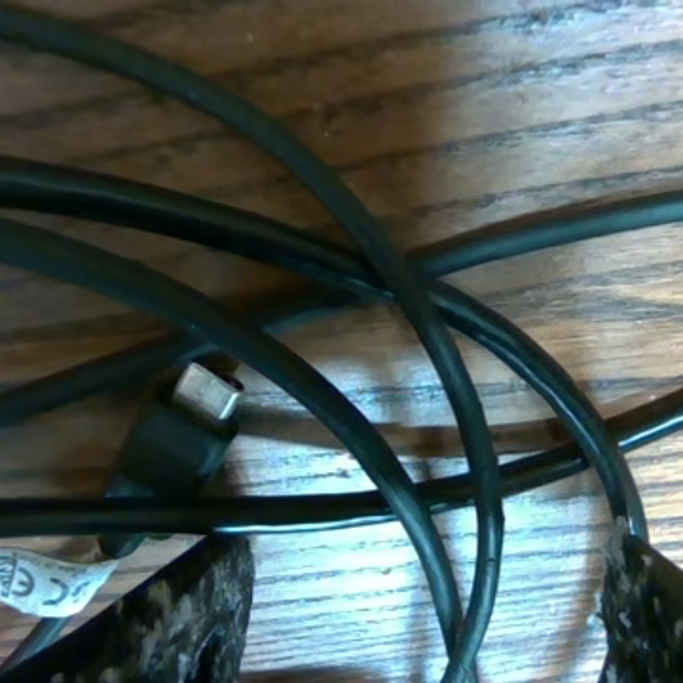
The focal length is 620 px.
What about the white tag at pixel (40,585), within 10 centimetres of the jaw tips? Yep
